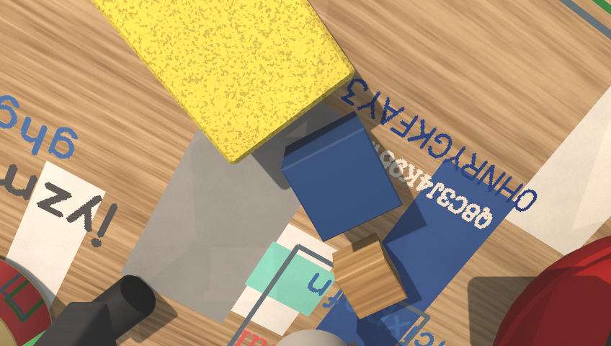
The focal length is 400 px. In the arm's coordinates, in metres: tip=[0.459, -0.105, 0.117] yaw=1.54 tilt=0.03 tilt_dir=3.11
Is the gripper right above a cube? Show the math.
Cube: at (339, 177)
Going straight down, the gripper lands at: (334, 185)
Offset right in the image ≈ 0.002 m
Offset up in the image ≈ 0.003 m
Image right, in the arm's axes = (cos(yaw), sin(yaw)) = (cos(1.54), sin(1.54)) = (0.031, 1.000)
Image up, in the arm's axes = (-sin(yaw), cos(yaw)) = (-1.000, 0.031)
Move = offset right × image right + offset up × image up = 0.002 × (0.031, 1.000) + 0.003 × (-1.000, 0.031) = (-0.003, 0.002) m
New position = tip + move = (0.459, -0.105) + (-0.003, 0.002) = (0.456, -0.103) m
Distance to move = √((-0.003)² + 0.002²) = 0.004 m
Lined up (within 0.02 m)? 0.004 < 0.02, so yes
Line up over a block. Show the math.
Block: at (367, 276)
Going straight down, the gripper lands at: (334, 185)
Offset right in the image ≈ 0.018 m
Offset up in the image ≈ -0.050 m
Image right, in the arm's axes = (cos(yaw), sin(yaw)) = (cos(1.54), sin(1.54)) = (0.031, 1.000)
Image up, in the arm's axes = (-sin(yaw), cos(yaw)) = (-1.000, 0.031)
Move = offset right × image right + offset up × image up = 0.018 × (0.031, 1.000) + (-0.050) × (-1.000, 0.031) = (0.051, 0.016) m
New position = tip + move = (0.459, -0.105) + (0.051, 0.016) = (0.510, -0.089) m
Distance to move = √(0.051² + 0.016²) = 0.053 m
Lined up already (within 0.02 m)? 0.053 ≥ 0.02, so no
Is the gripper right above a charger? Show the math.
Charger: at (127, 303)
Going straight down, the gripper lands at: (334, 185)
Offset right in the image ≈ -0.101 m
Offset up in the image ≈ -0.069 m
Image right, in the arm's axes = (cos(yaw), sin(yaw)) = (cos(1.54), sin(1.54)) = (0.031, 1.000)
Image up, in the arm's axes = (-sin(yaw), cos(yaw)) = (-1.000, 0.031)
Move = offset right × image right + offset up × image up = -0.101 × (0.031, 1.000) + (-0.069) × (-1.000, 0.031) = (0.066, -0.103) m
New position = tip + move = (0.459, -0.105) + (0.066, -0.103) = (0.525, -0.208) m
Distance to move = √(0.066² + (-0.103)²) = 0.122 m
Lined up (within 0.02 m)? 0.122 ≥ 0.02, so no
